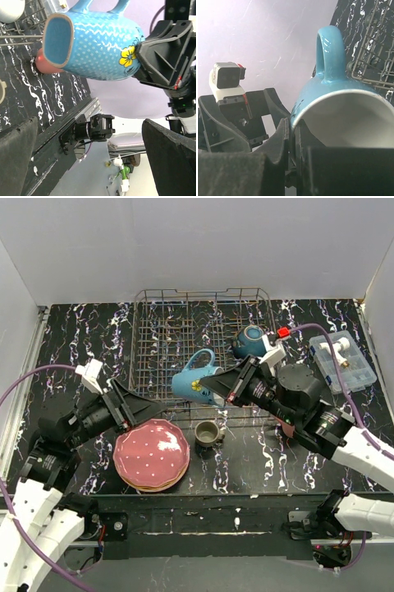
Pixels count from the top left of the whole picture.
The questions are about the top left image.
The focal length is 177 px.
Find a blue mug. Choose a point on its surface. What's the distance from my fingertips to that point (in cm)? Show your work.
Where the fingertips would meet: pixel (88, 120), depth: about 14.9 cm
Blue mug: pixel (97, 40), depth: about 16.8 cm
Forward = object depth - fingertip depth = 16.8 - 14.9 = 1.9 cm
Right of the fingertips: about 0.8 cm
Down from the fingertips: about -7.3 cm
Straight-line distance = sqrt(forward^2 + right^2 + down^2) = sqrt(1.9^2 + 0.8^2 + (-7.3)^2) = 7.6 cm
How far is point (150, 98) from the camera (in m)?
0.805
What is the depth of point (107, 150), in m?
0.896
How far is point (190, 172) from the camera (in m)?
0.076
